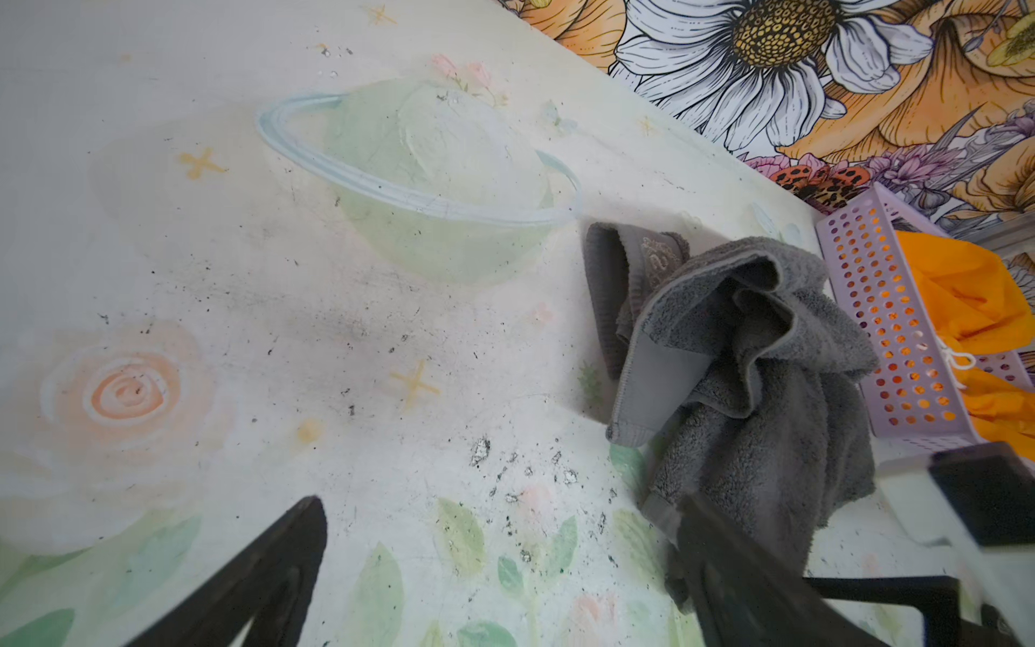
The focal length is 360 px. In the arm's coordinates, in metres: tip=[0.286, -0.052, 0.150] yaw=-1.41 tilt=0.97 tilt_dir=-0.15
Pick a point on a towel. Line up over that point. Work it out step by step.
Towel: pixel (745, 349)
Going straight down, the gripper lands at: (405, 508)
Gap right in the image: about 0.225 m
Gap up in the image: about 0.094 m
Image right, in the arm's axes = (cos(yaw), sin(yaw)) = (cos(-1.41), sin(-1.41)) = (0.160, -0.987)
Image up, in the arm's axes = (-sin(yaw), cos(yaw)) = (0.987, 0.160)
Move = gap right * image right + gap up * image up = 0.225 * (0.160, -0.987) + 0.094 * (0.987, 0.160) = (0.129, -0.207) m
New position = tip + move = (0.286, -0.052) + (0.129, -0.207) = (0.415, -0.259) m
Length of the move = sqrt(0.129^2 + (-0.207)^2) = 0.244 m
Already lined up (within 0.02 m)? 0.244 >= 0.02, so no
